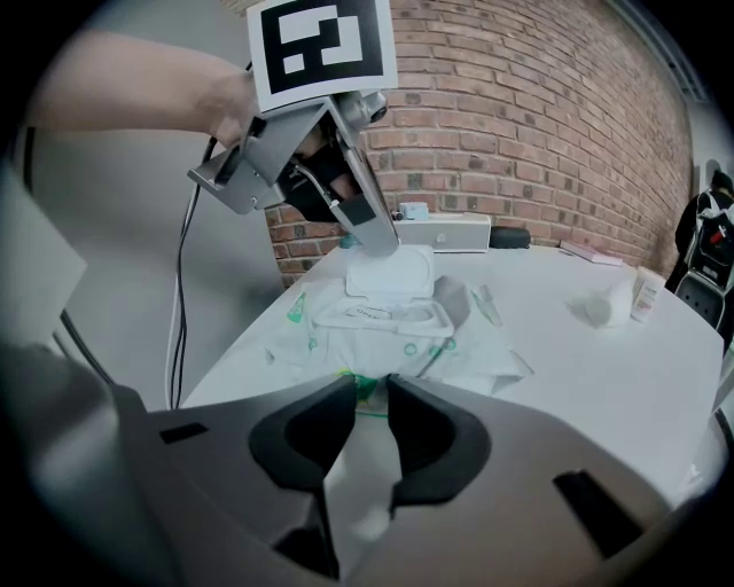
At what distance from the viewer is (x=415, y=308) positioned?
14.7cm

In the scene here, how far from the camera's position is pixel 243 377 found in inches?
4.83

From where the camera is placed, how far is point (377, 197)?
11.1 cm

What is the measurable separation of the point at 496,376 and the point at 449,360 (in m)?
0.031

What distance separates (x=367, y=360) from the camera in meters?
0.114

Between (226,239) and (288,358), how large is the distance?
344 mm

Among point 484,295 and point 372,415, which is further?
point 484,295

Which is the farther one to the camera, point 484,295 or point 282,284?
point 282,284

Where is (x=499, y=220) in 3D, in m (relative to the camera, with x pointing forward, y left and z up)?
(0.436, -0.384, 0.218)

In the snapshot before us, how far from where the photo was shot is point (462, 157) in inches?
14.43

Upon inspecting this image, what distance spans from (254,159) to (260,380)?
15.8 centimetres

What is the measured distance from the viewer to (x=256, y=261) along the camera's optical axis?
0.402m

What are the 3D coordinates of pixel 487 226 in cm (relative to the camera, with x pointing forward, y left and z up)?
(32.6, -25.2, 14.5)

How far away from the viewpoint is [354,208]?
0.356 feet

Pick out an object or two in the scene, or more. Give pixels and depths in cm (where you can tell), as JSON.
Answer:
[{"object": "lid", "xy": [389, 272], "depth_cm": 15.9}, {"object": "pack", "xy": [487, 344], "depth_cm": 9.2}, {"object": "table", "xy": [598, 380]}]

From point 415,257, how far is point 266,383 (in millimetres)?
174

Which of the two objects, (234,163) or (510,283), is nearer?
(234,163)

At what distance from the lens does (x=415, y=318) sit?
137 millimetres
